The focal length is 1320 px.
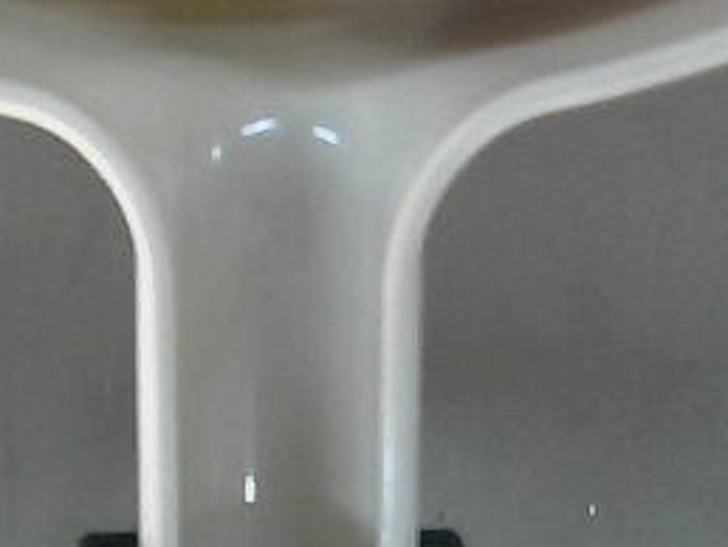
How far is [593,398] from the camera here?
1.142ft

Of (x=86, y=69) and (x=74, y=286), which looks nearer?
(x=86, y=69)

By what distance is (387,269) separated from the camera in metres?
0.140

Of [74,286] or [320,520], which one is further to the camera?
[74,286]

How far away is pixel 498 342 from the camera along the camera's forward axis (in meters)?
0.347

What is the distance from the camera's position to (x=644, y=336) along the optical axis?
1.146ft

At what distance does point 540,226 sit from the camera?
34.9 cm

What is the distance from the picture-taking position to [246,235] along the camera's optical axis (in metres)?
0.146

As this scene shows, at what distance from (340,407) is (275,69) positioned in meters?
0.040

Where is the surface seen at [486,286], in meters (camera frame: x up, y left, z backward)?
(-0.003, -0.031, -0.347)

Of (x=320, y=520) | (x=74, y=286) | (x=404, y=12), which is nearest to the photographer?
(x=320, y=520)

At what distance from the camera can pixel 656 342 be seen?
0.349 meters

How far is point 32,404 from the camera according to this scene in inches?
13.35

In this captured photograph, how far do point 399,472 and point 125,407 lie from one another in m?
0.210

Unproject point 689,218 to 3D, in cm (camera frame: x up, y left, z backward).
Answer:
(1.4, -8.2, -35.1)

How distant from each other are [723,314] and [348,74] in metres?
0.223

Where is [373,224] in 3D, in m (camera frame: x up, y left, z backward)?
(0.005, -0.001, -0.142)

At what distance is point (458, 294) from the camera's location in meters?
0.347

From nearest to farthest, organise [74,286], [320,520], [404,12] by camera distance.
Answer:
[320,520]
[404,12]
[74,286]

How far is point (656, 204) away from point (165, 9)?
0.202 meters

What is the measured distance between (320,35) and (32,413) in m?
0.202

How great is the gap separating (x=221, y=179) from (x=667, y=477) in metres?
0.232
